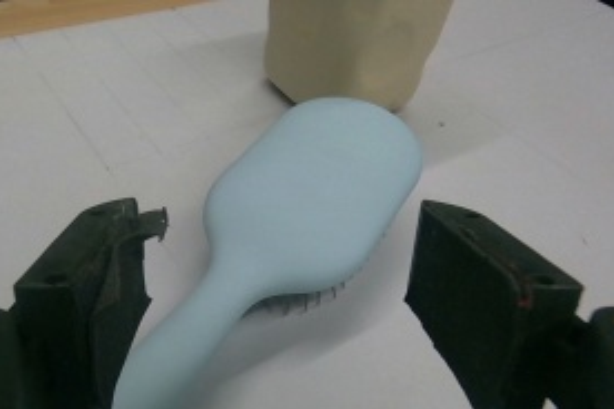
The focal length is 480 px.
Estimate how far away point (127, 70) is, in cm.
30.9
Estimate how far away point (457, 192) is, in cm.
26.9
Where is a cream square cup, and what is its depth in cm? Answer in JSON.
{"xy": [354, 43], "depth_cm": 24.4}
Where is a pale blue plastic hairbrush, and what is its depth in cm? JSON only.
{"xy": [305, 205], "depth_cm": 19.2}
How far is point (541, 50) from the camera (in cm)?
39.1
